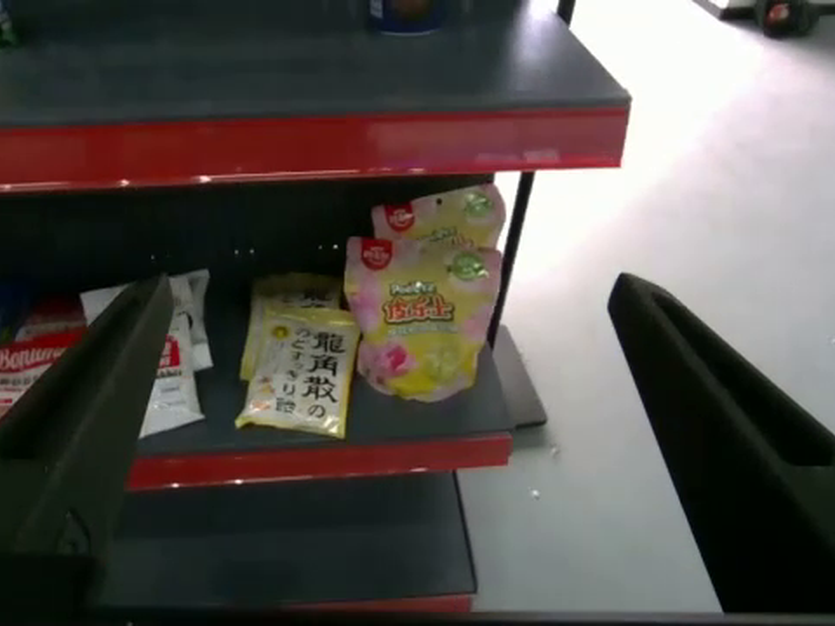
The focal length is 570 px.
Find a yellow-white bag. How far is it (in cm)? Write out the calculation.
Pixel: (303, 376)
Endpoints: (258, 363), (351, 377)
Size in the image = √((351 - 258)² + (377 - 363)²) = 94 px
Physical size ≈ 12.1 cm
Depth = focal length × physical size / size in the image = 570 × 12.1 / 94 = 73.4 cm
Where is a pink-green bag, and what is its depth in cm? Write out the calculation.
Pixel: (425, 313)
Endpoints: (355, 315), (488, 326)
Size in the image = √((488 - 355)² + (326 - 315)²) = 133 px
Physical size ≈ 15.6 cm
Depth = focal length × physical size / size in the image = 570 × 15.6 / 133 = 66.9 cm
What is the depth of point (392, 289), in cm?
65.7
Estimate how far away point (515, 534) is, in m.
1.150
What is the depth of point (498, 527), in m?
1.159
